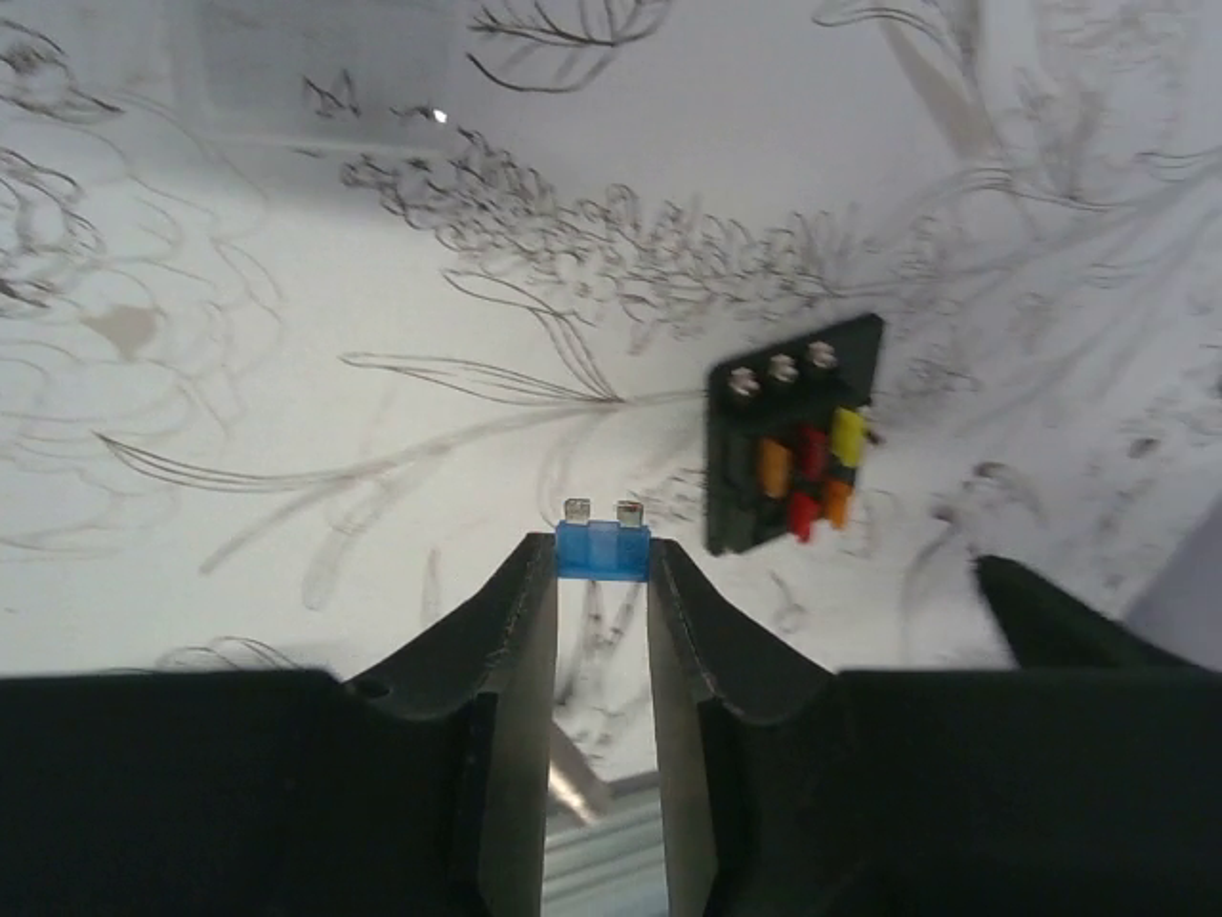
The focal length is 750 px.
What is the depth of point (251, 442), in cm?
18.5
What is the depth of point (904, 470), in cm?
32.5
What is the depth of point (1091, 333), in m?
0.330
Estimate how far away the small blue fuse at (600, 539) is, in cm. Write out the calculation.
Physical size ≈ 1.8 cm
Endpoints: (556, 538), (647, 541)
Size in the image = √((647 − 556)² + (541 − 538)²) = 91 px
Depth = focal length × physical size ÷ size in the image = 750 × 1.8 ÷ 91 = 14.8 cm
